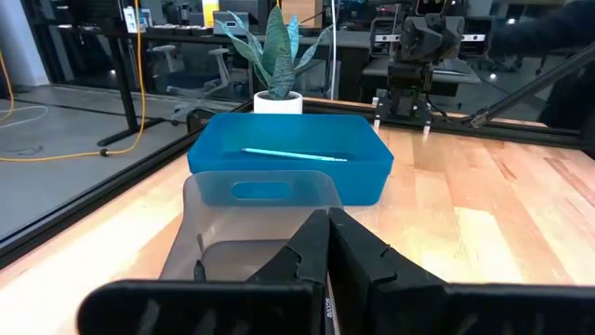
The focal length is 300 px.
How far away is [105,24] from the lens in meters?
2.141

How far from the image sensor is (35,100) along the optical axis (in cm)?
378.9

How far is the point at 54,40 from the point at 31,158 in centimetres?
284.8

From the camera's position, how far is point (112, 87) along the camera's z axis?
439.2cm

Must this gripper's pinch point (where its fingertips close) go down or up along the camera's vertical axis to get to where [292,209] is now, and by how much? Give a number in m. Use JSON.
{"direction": "down", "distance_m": 0.023}

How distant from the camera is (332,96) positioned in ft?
3.373

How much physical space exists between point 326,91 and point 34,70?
204.71 inches

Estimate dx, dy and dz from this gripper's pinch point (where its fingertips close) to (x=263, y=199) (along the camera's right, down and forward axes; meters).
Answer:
(-0.048, 0.011, 0.204)

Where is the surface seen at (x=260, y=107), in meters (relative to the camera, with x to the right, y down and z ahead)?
(-0.077, -0.122, 0.586)

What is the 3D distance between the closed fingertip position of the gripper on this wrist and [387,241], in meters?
0.252

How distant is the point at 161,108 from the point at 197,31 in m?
1.903

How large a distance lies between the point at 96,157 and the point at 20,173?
48.0cm

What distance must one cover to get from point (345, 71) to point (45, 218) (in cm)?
89.3

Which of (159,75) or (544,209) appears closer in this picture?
(544,209)

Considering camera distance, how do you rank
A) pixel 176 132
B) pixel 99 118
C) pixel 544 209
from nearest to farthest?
pixel 544 209 → pixel 176 132 → pixel 99 118

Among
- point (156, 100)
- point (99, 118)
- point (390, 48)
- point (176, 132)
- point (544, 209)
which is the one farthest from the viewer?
point (156, 100)

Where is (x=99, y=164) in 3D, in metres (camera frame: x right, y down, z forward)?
(-1.606, -0.047, 2.379)

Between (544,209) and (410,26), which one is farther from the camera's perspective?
(410,26)

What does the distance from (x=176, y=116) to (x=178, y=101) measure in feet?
1.430

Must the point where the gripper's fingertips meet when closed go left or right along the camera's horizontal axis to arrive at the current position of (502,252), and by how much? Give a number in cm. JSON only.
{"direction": "right", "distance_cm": 21.0}

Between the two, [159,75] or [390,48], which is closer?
[390,48]

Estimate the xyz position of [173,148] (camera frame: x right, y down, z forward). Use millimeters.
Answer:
(-213, -37, 504)

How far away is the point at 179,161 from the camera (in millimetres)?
498

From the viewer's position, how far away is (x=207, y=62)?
3291 mm

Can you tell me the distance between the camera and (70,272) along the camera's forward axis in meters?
0.287

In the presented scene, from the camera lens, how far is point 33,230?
0.315 metres

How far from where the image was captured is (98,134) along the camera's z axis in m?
2.914
